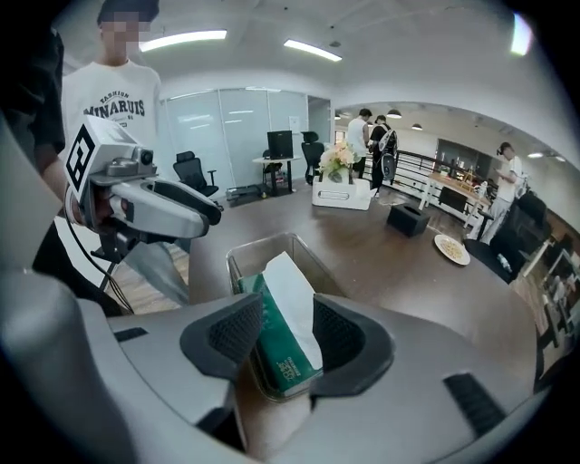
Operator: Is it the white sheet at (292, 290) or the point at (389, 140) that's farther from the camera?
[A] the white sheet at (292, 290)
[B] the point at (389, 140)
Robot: B
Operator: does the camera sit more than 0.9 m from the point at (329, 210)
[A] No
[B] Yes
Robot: A
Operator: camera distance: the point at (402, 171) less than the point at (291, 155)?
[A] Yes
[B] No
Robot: B
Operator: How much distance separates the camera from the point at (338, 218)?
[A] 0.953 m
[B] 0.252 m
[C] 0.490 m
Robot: C
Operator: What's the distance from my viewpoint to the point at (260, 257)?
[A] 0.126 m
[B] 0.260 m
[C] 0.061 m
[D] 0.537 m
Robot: B
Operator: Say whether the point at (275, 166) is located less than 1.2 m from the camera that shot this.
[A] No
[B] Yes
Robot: A
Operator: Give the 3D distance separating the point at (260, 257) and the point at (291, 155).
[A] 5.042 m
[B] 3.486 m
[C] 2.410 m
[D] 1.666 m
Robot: C
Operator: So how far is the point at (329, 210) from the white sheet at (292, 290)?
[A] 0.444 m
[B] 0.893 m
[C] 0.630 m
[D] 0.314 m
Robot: A
